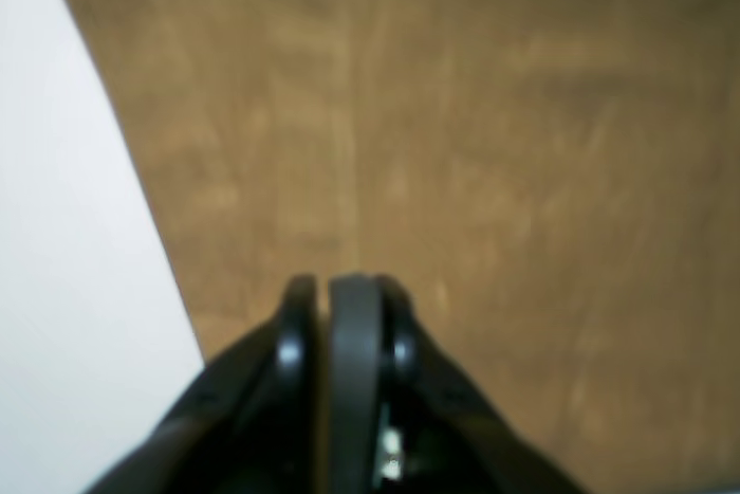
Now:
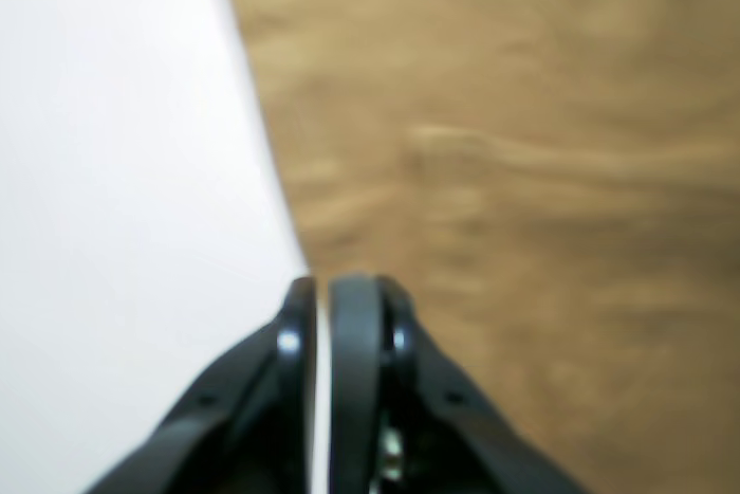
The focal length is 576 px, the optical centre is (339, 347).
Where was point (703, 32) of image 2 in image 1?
[623, 328]
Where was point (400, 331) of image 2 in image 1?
on the gripper
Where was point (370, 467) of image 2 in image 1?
on the gripper
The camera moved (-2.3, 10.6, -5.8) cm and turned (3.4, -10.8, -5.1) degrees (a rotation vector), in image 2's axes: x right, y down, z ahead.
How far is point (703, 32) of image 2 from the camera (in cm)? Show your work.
Same point in image 1: (623, 328)
Lens distortion: small
Without the rotation = (623, 328) rotated by (-3.4, 10.8, 5.1) degrees = (773, 396)
Disparity in y = 396 − 32 = 364 px
Pixels from centre = 396 − 347 = 49 px
Depth = (focal length × move down − pixels from centre × move ahead) / disparity = (576 × 10.6 − 49 × (-5.8)) / 364 = (6105.6 − (-284.2)) / 364 = 6389.8 / 364 = 17.6 cm
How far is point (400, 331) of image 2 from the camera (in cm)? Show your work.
Same point in image 1: it moves with the camera, so can't triangulate
Depth by eye ≈ 10.0 cm
